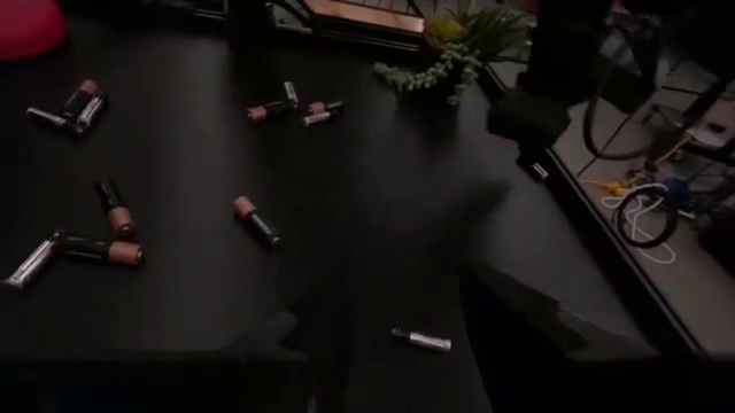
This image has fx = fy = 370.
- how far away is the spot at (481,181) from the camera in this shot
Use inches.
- 16.8in
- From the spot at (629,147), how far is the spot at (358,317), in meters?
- 2.807m
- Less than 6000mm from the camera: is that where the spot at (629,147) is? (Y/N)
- Y
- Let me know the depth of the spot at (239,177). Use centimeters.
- 33.4cm
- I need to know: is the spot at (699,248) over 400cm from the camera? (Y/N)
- N
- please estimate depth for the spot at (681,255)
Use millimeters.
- 1895mm
